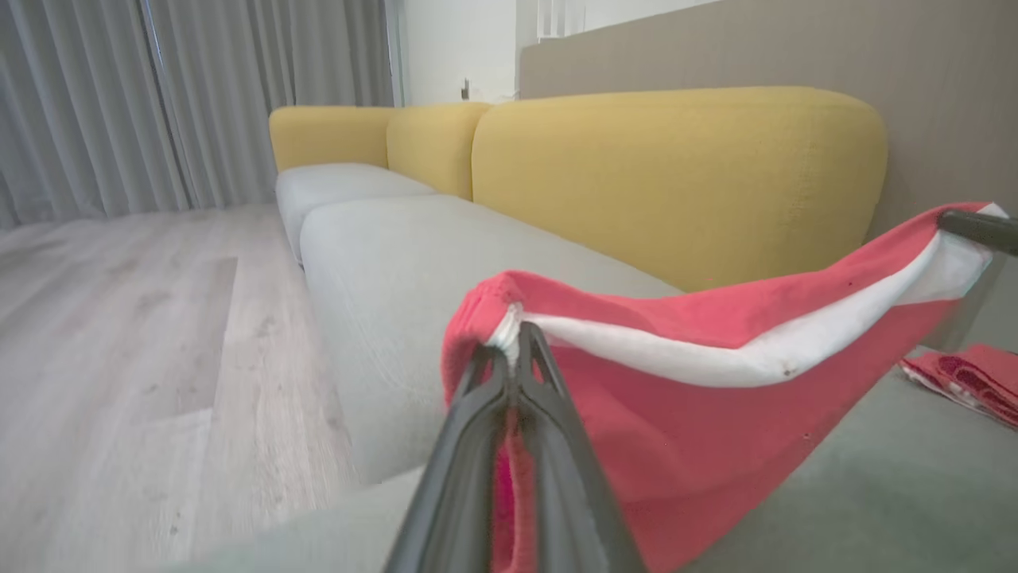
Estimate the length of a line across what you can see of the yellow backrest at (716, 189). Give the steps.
Physical span: about 112.5 cm
Edge pixels: (473, 198), (882, 183)
Span in pixels = sqrt((882 - 473)^2 + (198 - 183)^2) = 409 px
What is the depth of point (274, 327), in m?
1.22
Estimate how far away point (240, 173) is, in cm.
284.4
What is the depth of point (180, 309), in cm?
131.5
